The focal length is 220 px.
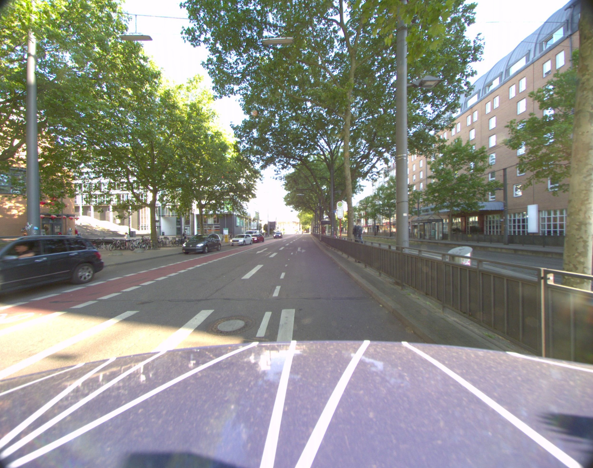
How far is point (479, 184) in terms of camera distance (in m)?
22.3

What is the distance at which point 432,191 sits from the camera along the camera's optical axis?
23.9m

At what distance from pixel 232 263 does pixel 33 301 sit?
701 centimetres

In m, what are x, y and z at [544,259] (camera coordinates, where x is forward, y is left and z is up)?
(11.82, -13.31, -1.39)

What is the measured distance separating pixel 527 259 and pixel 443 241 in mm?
12083

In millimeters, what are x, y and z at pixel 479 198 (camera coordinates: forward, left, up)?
(22944, -19095, 3765)

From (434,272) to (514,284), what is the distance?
55.0 inches

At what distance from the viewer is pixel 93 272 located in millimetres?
7500

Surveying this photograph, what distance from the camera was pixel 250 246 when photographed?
25.4 metres

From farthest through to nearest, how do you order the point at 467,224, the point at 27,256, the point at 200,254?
the point at 467,224 → the point at 200,254 → the point at 27,256

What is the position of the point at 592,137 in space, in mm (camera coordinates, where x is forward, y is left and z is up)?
(2099, -2823, 921)

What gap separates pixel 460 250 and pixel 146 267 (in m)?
21.9

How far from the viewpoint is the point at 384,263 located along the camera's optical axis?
5968 mm

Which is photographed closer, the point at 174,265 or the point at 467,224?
the point at 174,265

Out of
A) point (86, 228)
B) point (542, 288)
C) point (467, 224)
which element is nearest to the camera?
point (542, 288)

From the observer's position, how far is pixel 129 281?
7.97 meters

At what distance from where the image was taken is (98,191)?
72.0 feet

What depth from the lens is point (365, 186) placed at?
4397 centimetres

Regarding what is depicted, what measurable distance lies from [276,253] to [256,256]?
86.6 inches

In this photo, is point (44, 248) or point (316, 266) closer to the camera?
point (44, 248)

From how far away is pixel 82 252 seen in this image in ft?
24.0

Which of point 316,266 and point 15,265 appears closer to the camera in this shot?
point 15,265

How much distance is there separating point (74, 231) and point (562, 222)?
66281 millimetres
